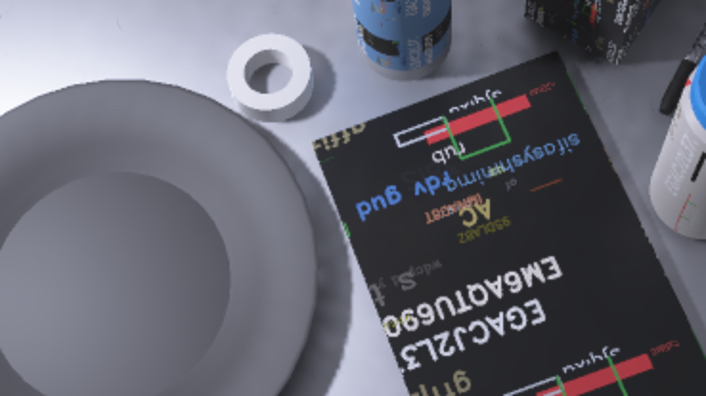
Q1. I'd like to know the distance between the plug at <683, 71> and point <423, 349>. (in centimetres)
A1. roughly 23.7cm

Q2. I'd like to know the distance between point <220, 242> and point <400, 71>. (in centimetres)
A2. roughly 15.7cm

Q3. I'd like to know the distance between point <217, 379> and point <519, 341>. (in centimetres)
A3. roughly 18.0cm

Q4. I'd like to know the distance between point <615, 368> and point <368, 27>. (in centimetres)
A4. roughly 24.8cm

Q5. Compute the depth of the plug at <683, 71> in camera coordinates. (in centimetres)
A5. roughly 80.4cm

